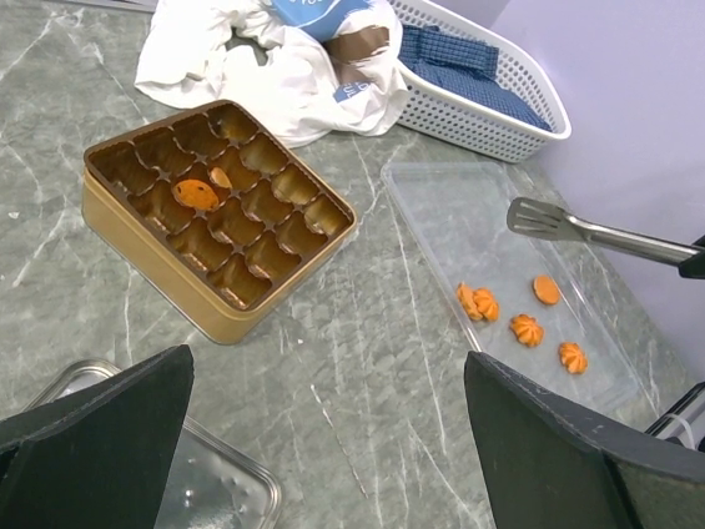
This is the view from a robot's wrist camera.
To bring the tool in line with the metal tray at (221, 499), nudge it left.
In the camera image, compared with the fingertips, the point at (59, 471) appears lower.
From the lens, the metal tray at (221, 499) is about 35.6 cm away.
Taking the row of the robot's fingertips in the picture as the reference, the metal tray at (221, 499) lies below it.
